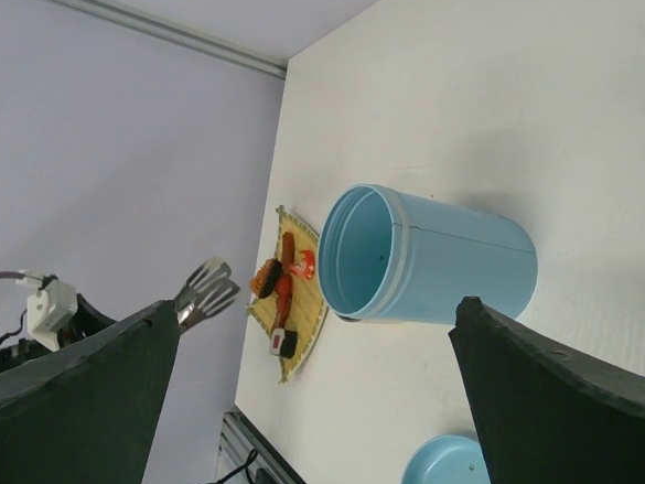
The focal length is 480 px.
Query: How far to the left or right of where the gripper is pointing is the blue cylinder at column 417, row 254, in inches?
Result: right 2.7
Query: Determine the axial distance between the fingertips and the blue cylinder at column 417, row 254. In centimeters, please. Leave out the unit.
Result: 13.0
